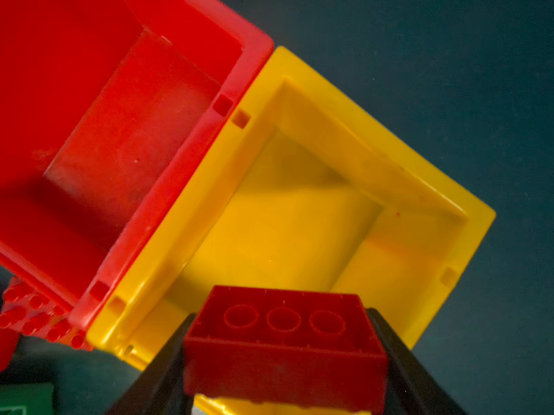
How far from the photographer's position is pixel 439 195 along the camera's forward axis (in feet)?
0.363

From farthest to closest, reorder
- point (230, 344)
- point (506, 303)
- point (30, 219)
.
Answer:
point (506, 303), point (30, 219), point (230, 344)

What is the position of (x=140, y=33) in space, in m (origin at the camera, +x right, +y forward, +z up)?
(-0.100, 0.160, 0.119)

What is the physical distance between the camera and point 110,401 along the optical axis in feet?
0.582

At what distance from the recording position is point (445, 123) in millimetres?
184

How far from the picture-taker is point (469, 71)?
0.184 meters

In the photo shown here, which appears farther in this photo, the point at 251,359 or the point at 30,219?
the point at 30,219

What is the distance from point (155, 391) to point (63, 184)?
17.6 cm

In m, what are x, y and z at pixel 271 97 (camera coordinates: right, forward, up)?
(-0.002, 0.099, 0.045)

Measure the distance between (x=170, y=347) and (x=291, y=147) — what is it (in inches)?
5.45

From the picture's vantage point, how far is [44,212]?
0.157 metres

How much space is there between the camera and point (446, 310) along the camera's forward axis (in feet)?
0.629

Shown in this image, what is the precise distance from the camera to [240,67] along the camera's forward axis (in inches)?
3.88

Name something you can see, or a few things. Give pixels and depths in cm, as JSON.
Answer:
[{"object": "yellow bin", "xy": [406, 172], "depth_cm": 10.9}, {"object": "red bin", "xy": [254, 47], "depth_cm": 9.9}]

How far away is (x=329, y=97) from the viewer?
101 millimetres

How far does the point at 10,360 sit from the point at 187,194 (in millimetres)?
206

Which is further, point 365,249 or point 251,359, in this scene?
point 365,249

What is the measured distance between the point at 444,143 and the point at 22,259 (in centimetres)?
28.4
